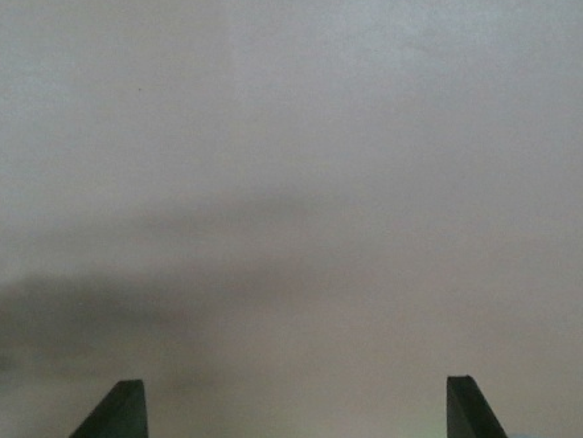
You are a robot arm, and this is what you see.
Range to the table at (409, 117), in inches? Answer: 23.0 in
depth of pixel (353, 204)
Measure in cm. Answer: 61.4 cm
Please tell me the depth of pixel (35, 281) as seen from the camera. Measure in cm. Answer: 67.0 cm
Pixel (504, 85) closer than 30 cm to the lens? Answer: no
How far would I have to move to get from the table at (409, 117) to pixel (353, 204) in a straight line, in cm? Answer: 12.2 cm
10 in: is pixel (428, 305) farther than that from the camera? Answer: yes
